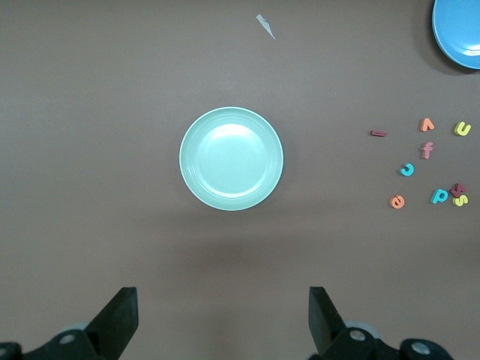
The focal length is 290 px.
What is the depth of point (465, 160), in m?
0.581
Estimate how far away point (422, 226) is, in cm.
59.9
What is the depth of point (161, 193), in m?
0.586
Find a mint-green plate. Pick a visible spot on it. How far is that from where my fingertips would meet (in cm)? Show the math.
Where the fingertips would meet: pixel (224, 293), depth ~ 16.4 cm
Mint-green plate: pixel (230, 149), depth ~ 57.0 cm
Ahead = object depth - fingertip depth = 57.0 - 16.4 = 40.6 cm
Right of the fingertips ~ -1.3 cm
Down from the fingertips ~ -12.8 cm
Distance = sqrt(ahead**2 + right**2 + down**2) = sqrt(40.6**2 + (-1.3)**2 + (-12.8)**2) = 42.6 cm
